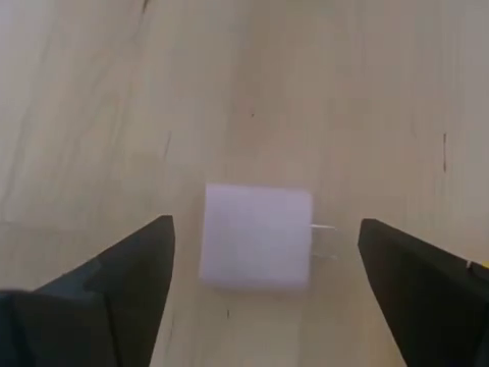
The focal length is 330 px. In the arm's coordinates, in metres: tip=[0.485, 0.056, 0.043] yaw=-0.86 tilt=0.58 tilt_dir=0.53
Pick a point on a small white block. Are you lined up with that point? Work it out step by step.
Small white block: at (256, 245)
Spot straight below the gripper: (257, 241)
Offset right in the image ≈ -0.001 m
Offset up in the image ≈ -0.002 m
Image right, in the arm's axes = (cos(yaw), sin(yaw)) = (cos(-0.86), sin(-0.86)) = (0.652, -0.758)
Image up, in the arm's axes = (-sin(yaw), cos(yaw)) = (0.758, 0.652)
Move = offset right × image right + offset up × image up = -0.001 × (0.652, -0.758) + (-0.002) × (0.758, 0.652) = (-0.002, -0.001) m
New position = tip + move = (0.485, 0.056) + (-0.002, -0.001) = (0.483, 0.055) m
Distance to move = √((-0.002)² + (-0.001)²) = 0.002 m
Lined up (within 0.02 m)? 0.002 < 0.02, so yes
